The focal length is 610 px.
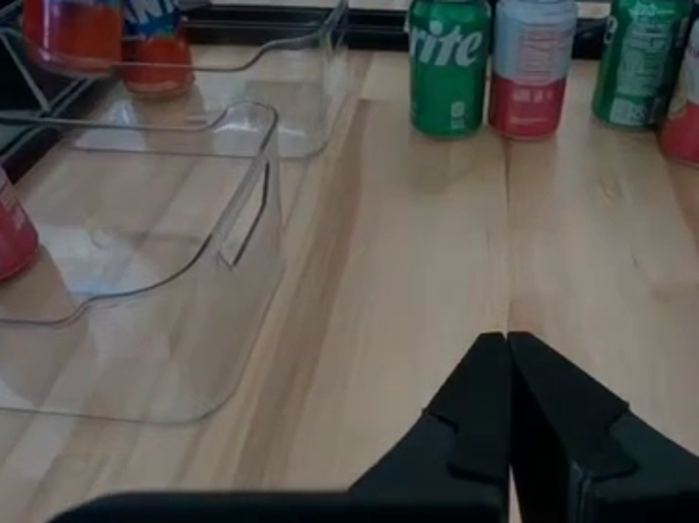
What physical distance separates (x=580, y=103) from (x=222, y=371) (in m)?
0.424

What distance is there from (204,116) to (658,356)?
1.452 feet

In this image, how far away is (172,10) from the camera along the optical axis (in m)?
0.563

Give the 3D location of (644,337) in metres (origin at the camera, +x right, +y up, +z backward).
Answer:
(0.179, -0.047, -0.344)

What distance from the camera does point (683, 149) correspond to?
0.467m

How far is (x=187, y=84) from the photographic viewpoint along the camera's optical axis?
61.1 cm

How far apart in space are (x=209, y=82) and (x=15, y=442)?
404 millimetres

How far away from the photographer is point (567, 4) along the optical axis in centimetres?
43.6

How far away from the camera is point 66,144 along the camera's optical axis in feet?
1.832

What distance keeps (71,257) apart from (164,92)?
22.7cm

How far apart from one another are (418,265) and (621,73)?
0.852 ft

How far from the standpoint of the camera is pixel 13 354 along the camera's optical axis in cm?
38.0

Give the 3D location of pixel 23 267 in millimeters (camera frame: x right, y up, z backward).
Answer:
(-209, -4, -427)

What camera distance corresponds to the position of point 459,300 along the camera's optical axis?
38.2 centimetres

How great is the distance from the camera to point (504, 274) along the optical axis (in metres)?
0.396

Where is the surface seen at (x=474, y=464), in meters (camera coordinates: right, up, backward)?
(0.013, -0.021, -0.060)

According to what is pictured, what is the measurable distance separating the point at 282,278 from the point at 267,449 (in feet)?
0.417

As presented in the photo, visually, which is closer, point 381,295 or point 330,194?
point 381,295

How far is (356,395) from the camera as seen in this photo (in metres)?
0.335

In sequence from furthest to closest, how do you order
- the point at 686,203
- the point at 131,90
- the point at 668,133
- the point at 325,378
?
1. the point at 131,90
2. the point at 668,133
3. the point at 686,203
4. the point at 325,378

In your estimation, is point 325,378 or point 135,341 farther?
point 135,341

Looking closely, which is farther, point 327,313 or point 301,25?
point 301,25

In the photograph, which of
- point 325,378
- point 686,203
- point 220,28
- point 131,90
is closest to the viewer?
point 325,378
